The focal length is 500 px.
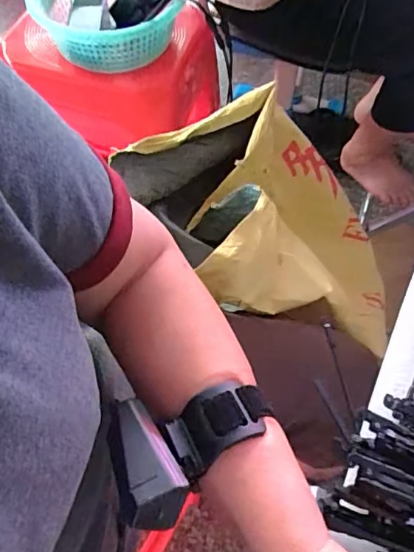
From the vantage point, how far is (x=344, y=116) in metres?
1.41

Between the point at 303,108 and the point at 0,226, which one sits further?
the point at 303,108

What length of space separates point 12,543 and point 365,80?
1366 mm

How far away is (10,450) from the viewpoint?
198 millimetres

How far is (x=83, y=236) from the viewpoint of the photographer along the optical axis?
0.28 meters

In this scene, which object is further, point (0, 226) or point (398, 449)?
point (398, 449)

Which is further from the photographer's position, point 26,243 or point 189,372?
point 189,372

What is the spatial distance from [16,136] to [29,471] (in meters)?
0.15

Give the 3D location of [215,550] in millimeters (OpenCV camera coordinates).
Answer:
(14, 493, 898)

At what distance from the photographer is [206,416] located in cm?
27.8

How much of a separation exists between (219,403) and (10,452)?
0.396 feet

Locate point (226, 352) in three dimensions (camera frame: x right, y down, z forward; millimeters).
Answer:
(12, 47, 307)

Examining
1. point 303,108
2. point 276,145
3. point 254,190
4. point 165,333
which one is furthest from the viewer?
point 303,108

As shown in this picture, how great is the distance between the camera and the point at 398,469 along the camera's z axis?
10.68 inches

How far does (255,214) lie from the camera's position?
555 mm

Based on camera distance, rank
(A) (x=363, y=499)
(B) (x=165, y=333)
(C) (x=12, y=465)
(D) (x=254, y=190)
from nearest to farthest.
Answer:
(C) (x=12, y=465)
(A) (x=363, y=499)
(B) (x=165, y=333)
(D) (x=254, y=190)

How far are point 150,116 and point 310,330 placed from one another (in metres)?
0.42

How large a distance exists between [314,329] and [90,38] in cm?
52.3

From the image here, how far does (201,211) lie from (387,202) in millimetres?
699

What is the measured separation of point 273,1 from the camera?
2.858 ft

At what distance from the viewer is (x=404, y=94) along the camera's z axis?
95.6 centimetres

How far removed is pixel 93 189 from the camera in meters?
0.27

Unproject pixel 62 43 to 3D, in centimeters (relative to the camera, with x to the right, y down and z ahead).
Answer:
(-21.9, -35.3, 75.4)
